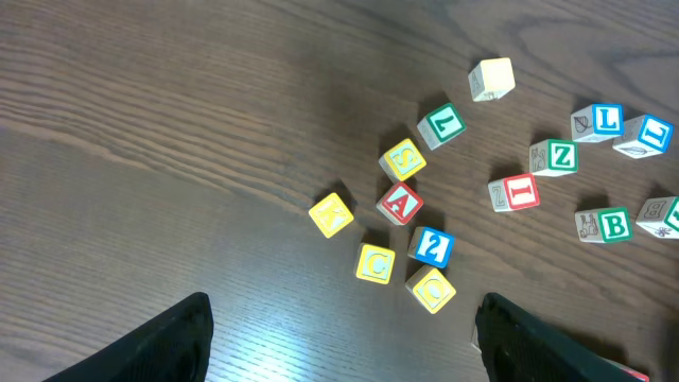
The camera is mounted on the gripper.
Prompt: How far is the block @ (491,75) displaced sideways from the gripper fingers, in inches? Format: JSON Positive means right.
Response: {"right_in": 5.6}

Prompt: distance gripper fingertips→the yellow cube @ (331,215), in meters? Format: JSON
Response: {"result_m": 0.211}

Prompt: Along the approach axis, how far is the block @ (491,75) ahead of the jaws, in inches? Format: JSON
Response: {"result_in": 10.7}

